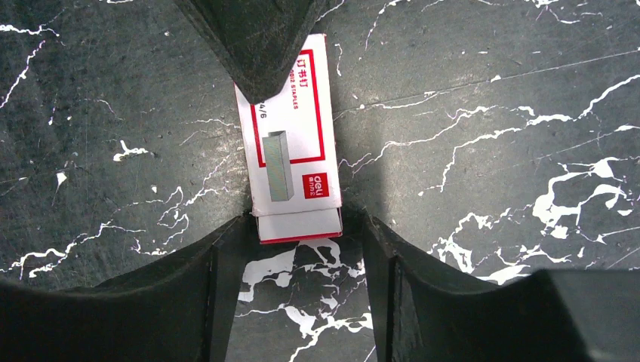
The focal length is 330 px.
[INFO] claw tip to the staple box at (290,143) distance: 3.9 centimeters
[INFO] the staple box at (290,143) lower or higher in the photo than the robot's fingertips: higher
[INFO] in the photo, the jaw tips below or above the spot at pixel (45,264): above
